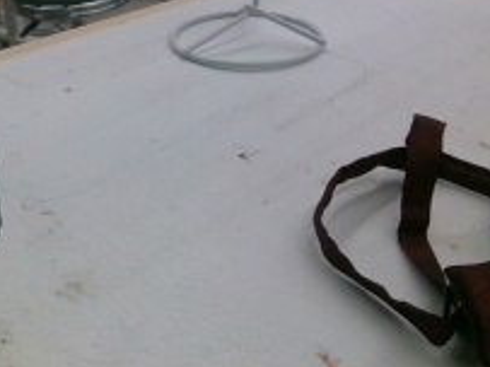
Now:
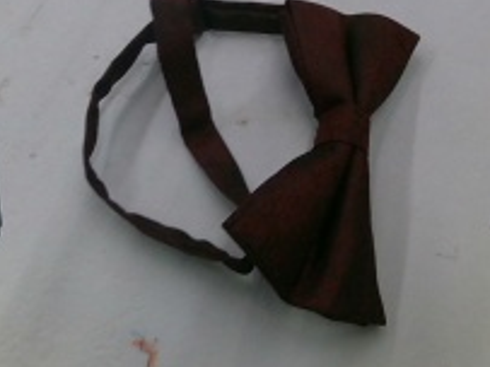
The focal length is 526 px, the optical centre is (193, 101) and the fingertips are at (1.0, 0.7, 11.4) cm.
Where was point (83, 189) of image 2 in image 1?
[301, 237]
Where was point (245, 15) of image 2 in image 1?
[472, 175]
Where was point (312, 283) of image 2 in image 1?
out of view
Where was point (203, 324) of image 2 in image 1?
out of view
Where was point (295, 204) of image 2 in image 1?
out of view
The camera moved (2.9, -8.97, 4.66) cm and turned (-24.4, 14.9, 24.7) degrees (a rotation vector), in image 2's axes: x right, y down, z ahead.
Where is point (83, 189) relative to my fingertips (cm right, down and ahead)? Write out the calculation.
Same point in image 1: (301, 237)
Lens distortion: small
With the camera's turn undone = (301, 237) rotated by (24.4, -14.9, -24.7) degrees = (162, -13)
Disparity in y = -13 − 189 = -202 px
Pixels from centre = -13 − 101 = -114 px
Depth = (focal length × move down − pixels from centre × move ahead) / disparity = (526 × (-8.97) − (-114) × 4.66) / (-202) = (-4718.22 − (-531.24)) / (-202) = -4186.98 / (-202) = 20.7 cm
Right of the camera = (x − centre x) × depth / focal length = (83 − 193) × 20.7 / 526 = -4.3 cm
Down from the camera = (y − centre y) × depth / focal length = (189 − 101) × 20.7 / 526 = 3.5 cm
Offset = (right, down, depth) − fingertips = (-4.3, 3.5, 20.7) − (1.0, 0.7, 11.4) = (-5.3, 2.8, 9.3) cm
Would closing now pinch that exact spot? no
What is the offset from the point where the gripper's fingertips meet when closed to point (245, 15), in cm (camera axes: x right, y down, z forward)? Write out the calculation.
Same point in image 1: (472, 175)
Lens distortion: small
With the camera's turn undone = (472, 175) rotated by (24.4, -14.9, -24.7) degrees = (288, -139)
Disparity in y = -139 − 15 = -154 px
Pixels from centre = -139 − 101 = -240 px
Depth = (focal length × move down − pixels from centre × move ahead) / disparity = (526 × (-8.97) − (-240) × 4.66) / (-154) = (-4718.22 − (-1118.4)) / (-154) = -3599.82 / (-154) = 23.4 cm
Right of the camera = (x − centre x) × depth / focal length = (245 − 193) × 23.4 / 526 = 2.3 cm
Down from the camera = (y − centre y) × depth / focal length = (15 − 101) × 23.4 / 526 = -3.8 cm
Offset = (right, down, depth) − fingertips = (2.3, -3.8, 23.4) − (1.0, 0.7, 11.4) = (1.3, -4.5, 12.0) cm
Would closing now pinch that exact spot? no
